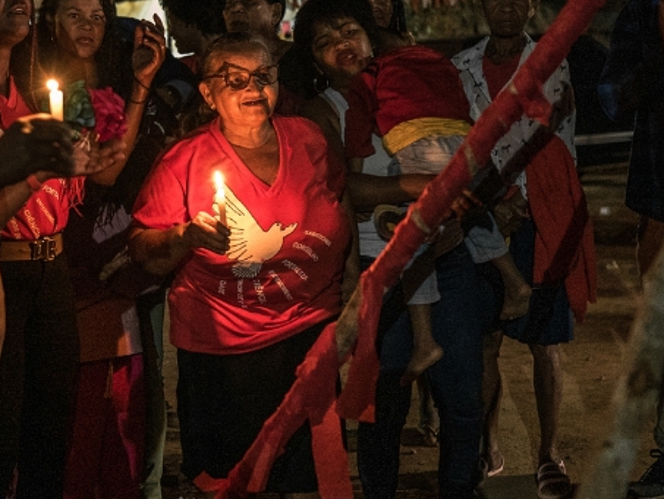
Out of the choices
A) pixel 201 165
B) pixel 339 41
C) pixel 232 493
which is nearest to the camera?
pixel 232 493

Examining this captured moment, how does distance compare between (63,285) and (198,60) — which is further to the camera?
(198,60)

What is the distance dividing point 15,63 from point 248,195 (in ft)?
3.27

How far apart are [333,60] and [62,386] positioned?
1.64 m

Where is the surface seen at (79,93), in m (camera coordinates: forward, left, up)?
(2.42, 0.49, 0.30)

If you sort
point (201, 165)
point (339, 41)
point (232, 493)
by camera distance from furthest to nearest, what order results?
point (339, 41), point (201, 165), point (232, 493)

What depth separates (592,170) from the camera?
54.5ft

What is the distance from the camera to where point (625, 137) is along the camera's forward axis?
17339 millimetres

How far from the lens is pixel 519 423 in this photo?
631 centimetres

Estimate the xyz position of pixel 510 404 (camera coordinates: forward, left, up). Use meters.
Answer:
(6.61, -0.94, -0.82)

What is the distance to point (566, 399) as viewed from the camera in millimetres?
6632

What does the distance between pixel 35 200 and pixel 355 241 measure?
1189mm

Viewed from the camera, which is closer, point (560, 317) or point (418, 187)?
point (418, 187)

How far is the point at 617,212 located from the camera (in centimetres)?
1325

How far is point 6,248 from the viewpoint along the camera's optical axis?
382 cm

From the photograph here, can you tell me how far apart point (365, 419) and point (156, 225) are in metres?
0.95

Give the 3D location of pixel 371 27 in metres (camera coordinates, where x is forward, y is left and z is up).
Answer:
(4.89, -0.15, 0.87)

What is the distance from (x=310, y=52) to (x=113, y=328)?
1371 millimetres

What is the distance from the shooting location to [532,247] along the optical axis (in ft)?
17.4

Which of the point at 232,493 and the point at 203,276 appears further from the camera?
the point at 203,276

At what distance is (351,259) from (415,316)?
12.4 inches

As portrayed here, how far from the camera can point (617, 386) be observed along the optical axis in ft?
6.86

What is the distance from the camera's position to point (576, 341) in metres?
7.87
